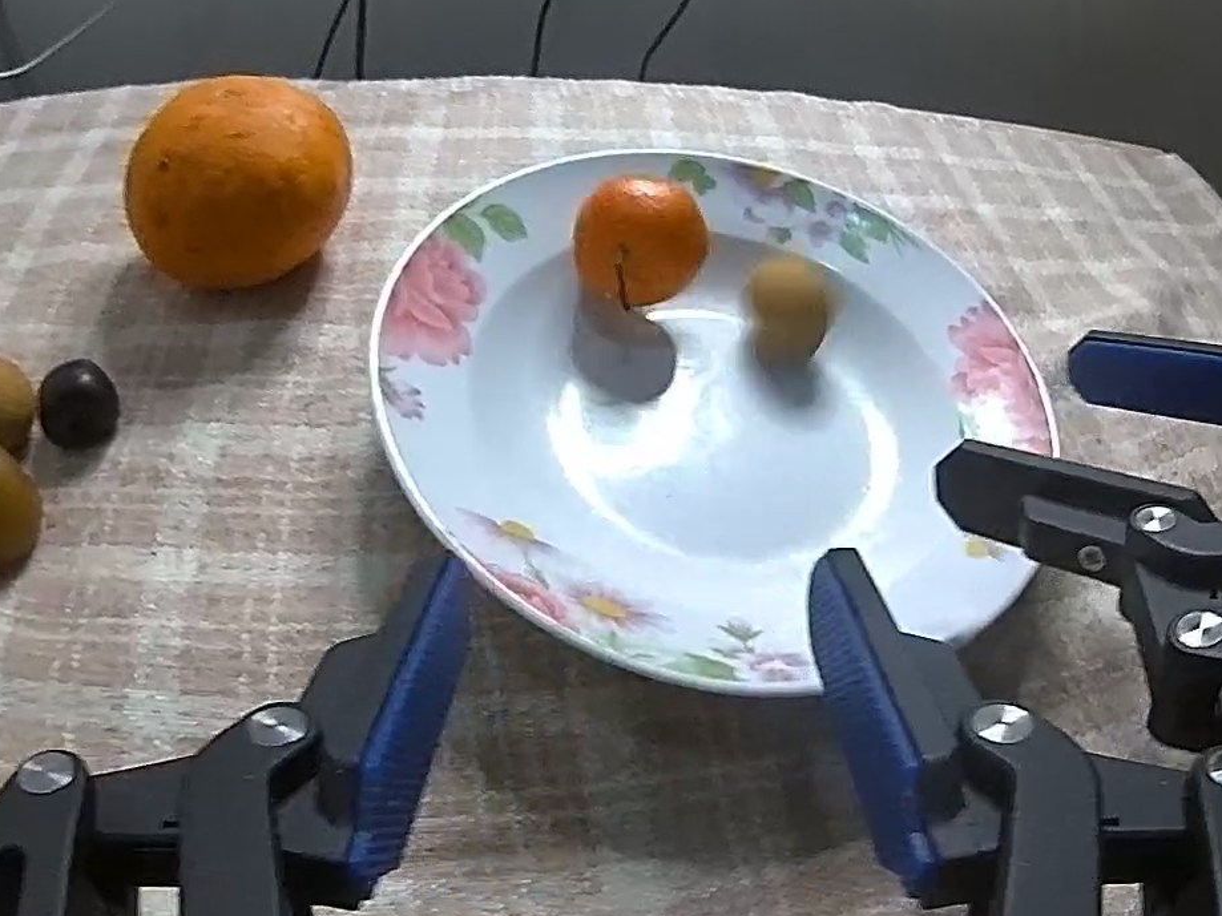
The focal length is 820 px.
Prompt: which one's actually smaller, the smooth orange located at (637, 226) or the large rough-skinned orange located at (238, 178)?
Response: The smooth orange

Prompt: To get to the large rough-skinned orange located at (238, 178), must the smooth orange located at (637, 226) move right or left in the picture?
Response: Left

